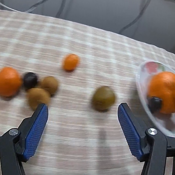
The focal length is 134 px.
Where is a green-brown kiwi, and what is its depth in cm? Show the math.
Pixel: (103, 98)
Edges: (93, 108), (112, 88)
Size in the image = sqrt((112 - 93)^2 + (108 - 88)^2) = 28 px
Physical size: about 3.7 cm
Depth = focal length * physical size / size in the image = 134 * 3.7 / 28 = 17.7 cm
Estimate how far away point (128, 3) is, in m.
0.42
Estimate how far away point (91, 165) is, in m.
0.12
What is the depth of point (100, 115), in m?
0.17
